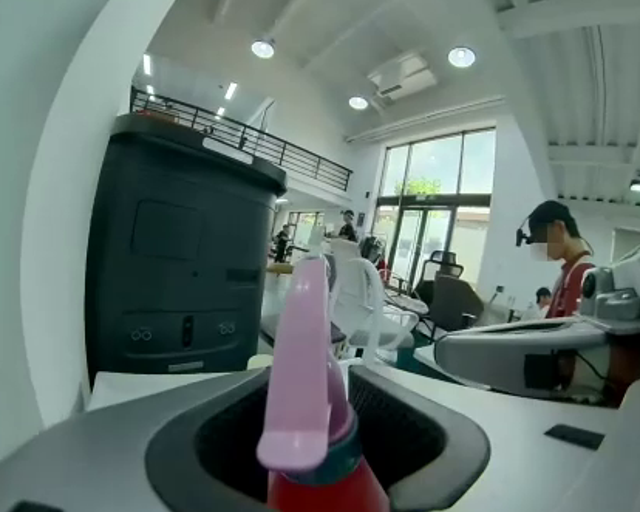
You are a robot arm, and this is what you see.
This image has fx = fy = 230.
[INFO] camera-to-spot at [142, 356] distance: 1.5 feet
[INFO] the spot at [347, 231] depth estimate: 14.4 feet
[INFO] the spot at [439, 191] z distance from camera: 16.7 feet
